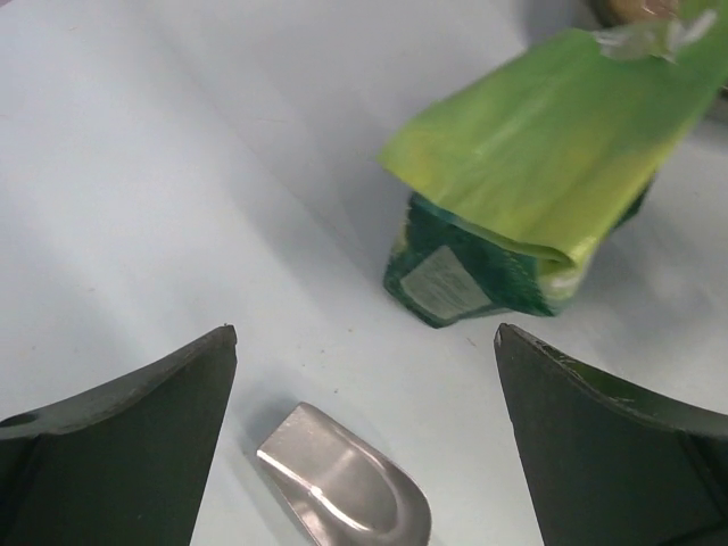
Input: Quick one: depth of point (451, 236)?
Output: 27.4 cm.
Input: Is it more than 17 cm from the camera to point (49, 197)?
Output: Yes.
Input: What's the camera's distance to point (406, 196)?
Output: 37.6 cm.
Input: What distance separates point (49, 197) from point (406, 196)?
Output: 29.2 cm.
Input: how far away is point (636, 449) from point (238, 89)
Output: 38.7 cm.
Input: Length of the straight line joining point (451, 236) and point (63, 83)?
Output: 34.5 cm.
